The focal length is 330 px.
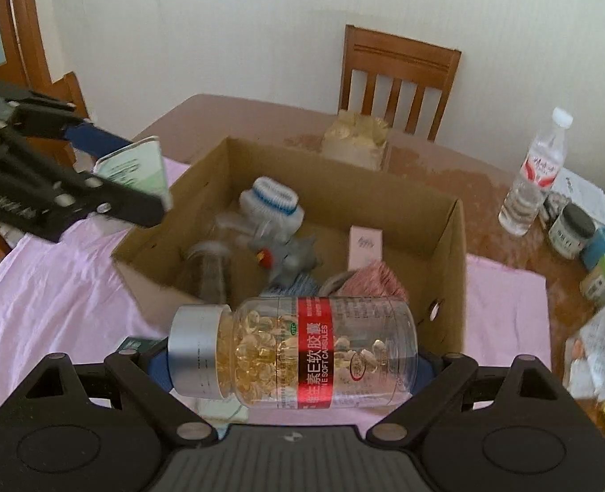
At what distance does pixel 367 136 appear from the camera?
0.487 m

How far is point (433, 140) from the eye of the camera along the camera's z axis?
1.041 metres

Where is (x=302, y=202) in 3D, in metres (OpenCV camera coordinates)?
(0.001, -0.054, 0.409)

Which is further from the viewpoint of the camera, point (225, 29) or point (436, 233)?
point (225, 29)

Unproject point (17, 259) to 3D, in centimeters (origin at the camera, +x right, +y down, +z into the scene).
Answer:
(-41.3, 1.4, 34.6)

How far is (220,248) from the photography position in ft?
1.108

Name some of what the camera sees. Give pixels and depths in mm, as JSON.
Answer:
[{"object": "capsule bottle", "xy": [292, 351], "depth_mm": 105}, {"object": "tissue pack", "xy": [137, 169], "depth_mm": 162}, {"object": "grey toy", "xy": [292, 256], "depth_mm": 319}, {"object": "brush", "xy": [274, 200], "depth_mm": 375}, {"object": "pink carton", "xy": [363, 245], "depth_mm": 377}]

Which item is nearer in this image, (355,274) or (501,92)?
(355,274)

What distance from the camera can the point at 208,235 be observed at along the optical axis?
40.4 cm

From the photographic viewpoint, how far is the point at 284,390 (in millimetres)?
103

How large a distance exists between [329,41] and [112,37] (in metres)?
1.011

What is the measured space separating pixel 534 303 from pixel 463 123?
0.854 meters

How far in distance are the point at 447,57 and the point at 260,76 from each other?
2.242 ft

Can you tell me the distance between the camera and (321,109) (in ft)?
3.820

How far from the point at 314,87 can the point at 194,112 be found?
2.007 ft

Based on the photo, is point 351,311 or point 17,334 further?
point 17,334

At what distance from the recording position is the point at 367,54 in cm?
92.0

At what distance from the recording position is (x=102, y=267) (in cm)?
35.4
